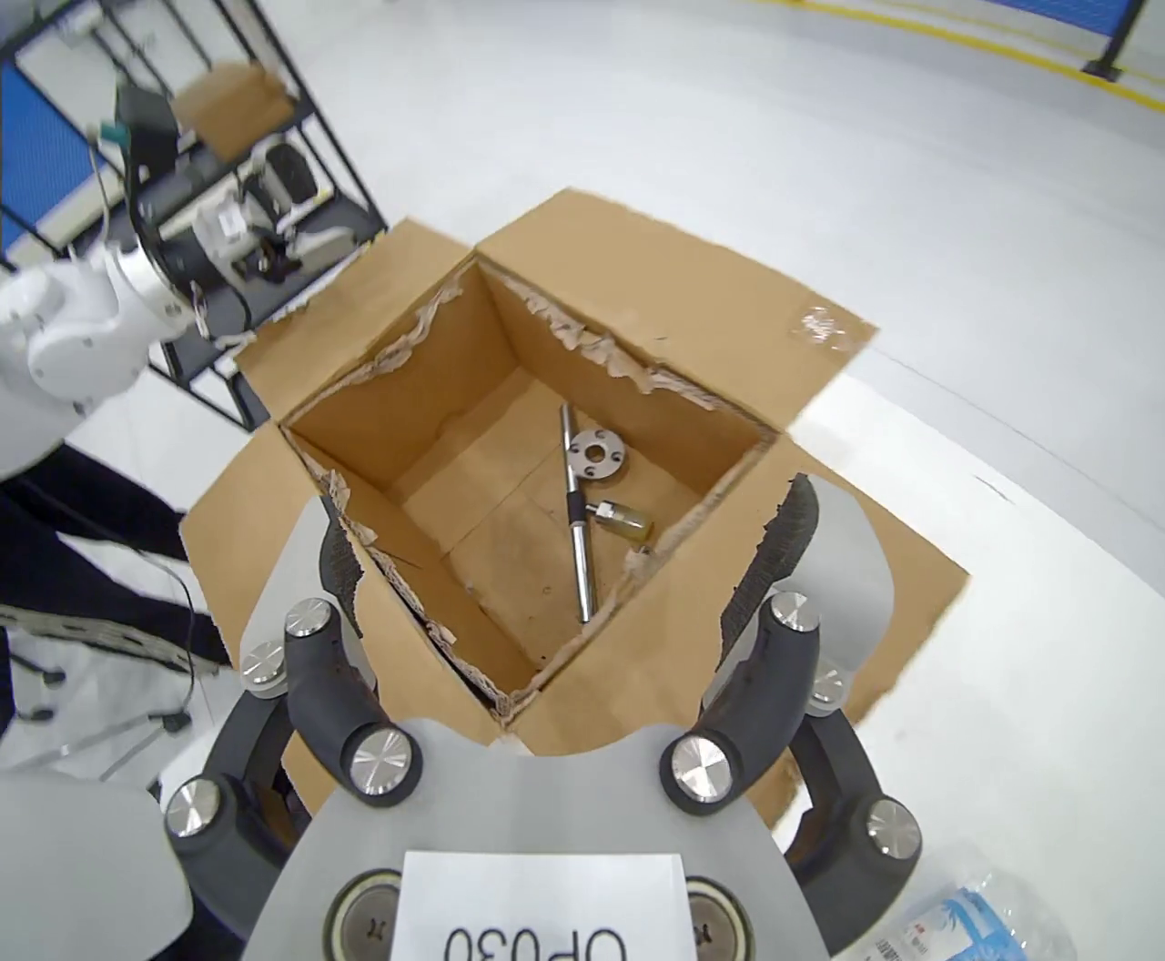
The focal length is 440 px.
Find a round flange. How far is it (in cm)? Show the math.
Pixel: (596, 455)
Opposite edges: (568, 458), (624, 450)
Size in the image = √((624 − 568)² + (458 − 450)²) = 57 px
Actual size ≈ 5.6 cm
Distance = focal length × actual size / size in the image = 440 × 5.6 / 57 = 43.2 cm
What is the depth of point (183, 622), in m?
0.964
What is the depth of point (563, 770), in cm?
7.3
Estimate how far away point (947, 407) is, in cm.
98.8
